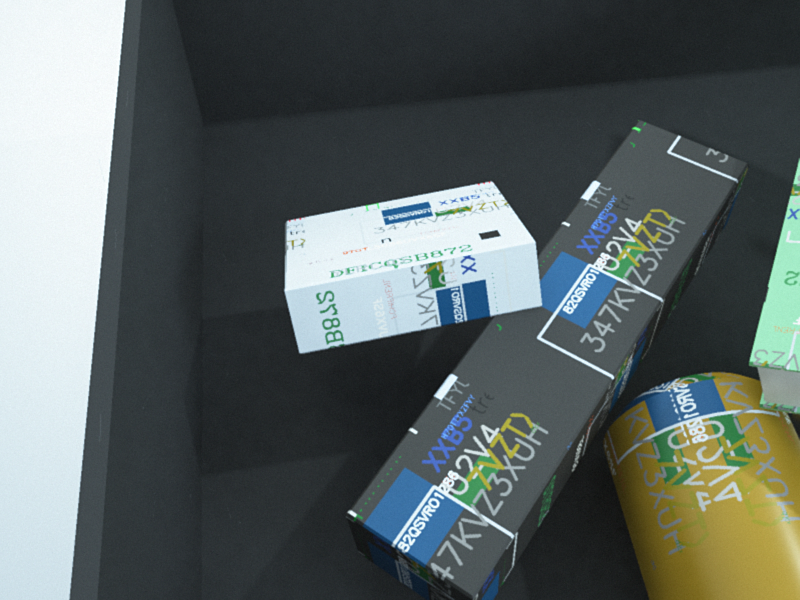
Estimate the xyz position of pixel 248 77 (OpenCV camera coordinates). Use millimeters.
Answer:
(-76, -111, 441)

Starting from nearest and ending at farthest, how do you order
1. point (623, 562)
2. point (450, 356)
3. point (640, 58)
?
point (623, 562) → point (450, 356) → point (640, 58)

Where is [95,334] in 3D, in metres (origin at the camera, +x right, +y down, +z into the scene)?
(-0.081, 0.009, 0.236)

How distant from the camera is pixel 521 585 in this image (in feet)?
1.022

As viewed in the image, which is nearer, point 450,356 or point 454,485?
point 454,485

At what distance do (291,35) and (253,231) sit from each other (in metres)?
0.097

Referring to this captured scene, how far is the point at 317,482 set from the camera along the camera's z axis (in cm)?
33.6

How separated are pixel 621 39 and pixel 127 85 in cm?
26.4

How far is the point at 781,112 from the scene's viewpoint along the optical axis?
18.03 inches

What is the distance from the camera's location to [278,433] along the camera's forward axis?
0.349 metres

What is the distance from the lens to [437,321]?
301 millimetres

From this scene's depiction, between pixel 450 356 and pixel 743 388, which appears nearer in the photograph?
pixel 743 388

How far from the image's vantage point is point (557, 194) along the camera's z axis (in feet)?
1.395

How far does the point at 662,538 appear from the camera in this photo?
27.4 centimetres

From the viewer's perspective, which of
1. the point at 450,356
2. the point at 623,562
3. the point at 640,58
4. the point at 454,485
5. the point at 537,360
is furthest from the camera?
the point at 640,58

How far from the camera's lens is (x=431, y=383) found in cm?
36.2

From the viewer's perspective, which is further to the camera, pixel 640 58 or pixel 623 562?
pixel 640 58

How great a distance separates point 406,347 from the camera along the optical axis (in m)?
0.373

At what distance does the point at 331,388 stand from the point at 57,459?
111mm

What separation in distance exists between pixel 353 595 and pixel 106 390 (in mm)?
131

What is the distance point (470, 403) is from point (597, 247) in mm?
77

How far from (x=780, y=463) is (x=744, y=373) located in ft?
0.315

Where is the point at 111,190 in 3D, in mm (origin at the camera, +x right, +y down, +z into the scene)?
(-88, -33, 269)
